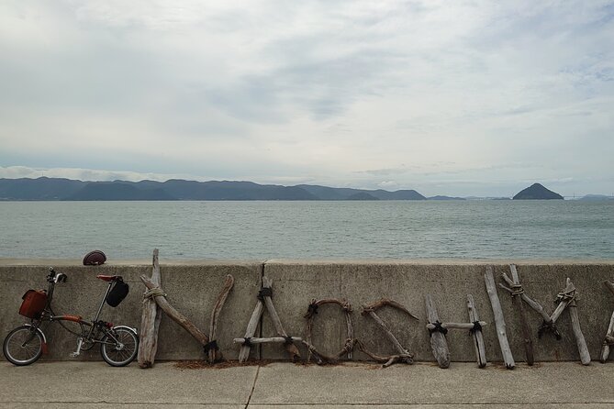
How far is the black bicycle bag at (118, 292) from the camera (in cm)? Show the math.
Endpoints: (125, 281), (110, 306)
Actual size ≈ 36.7 cm
Apparent size = sqrt((125 - 110)^2 + (306 - 281)^2) = 29 px
Focal length ≈ 510 px
Distance = focal length * actual size / apparent size = 510 * 36.7 / 29 = 645.4 cm
